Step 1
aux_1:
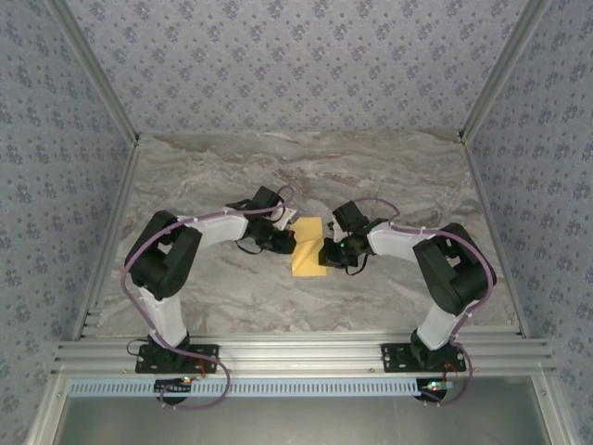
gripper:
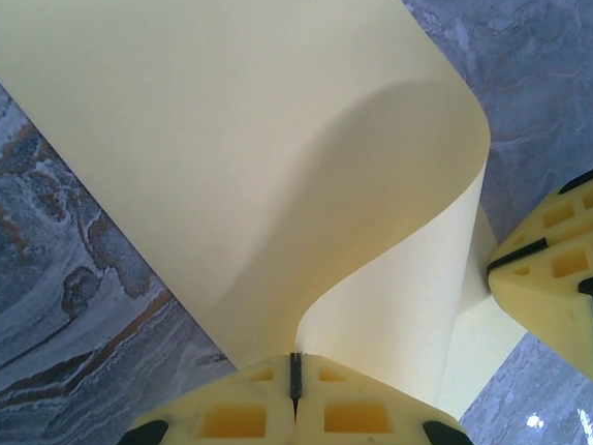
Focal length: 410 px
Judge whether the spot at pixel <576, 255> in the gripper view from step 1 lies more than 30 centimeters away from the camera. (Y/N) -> N.
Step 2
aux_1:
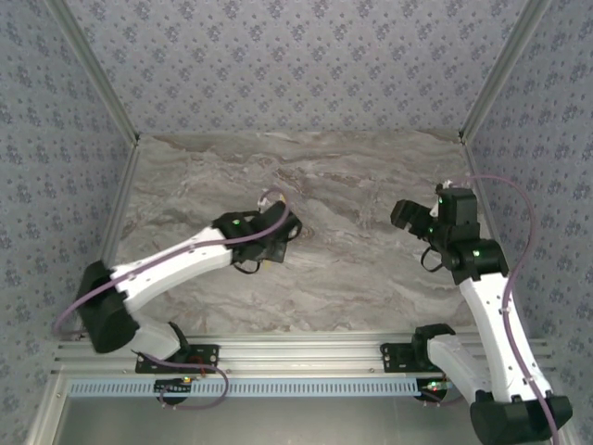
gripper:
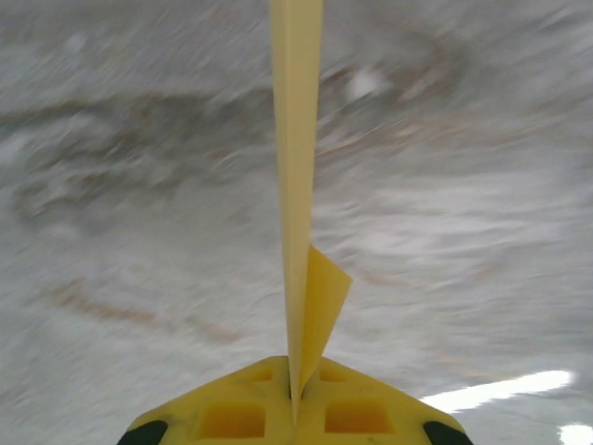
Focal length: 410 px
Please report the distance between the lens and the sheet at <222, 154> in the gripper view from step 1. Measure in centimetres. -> 9.4 centimeters.
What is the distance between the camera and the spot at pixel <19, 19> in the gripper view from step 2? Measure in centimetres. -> 25.0 centimeters.
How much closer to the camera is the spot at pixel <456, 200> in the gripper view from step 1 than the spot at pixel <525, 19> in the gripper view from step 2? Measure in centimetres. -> 10.4 centimeters.
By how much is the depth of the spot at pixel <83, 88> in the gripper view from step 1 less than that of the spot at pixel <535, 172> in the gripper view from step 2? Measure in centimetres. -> 15.2 centimeters.
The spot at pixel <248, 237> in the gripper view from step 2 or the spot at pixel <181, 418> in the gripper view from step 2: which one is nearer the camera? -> The spot at pixel <181, 418> in the gripper view from step 2.
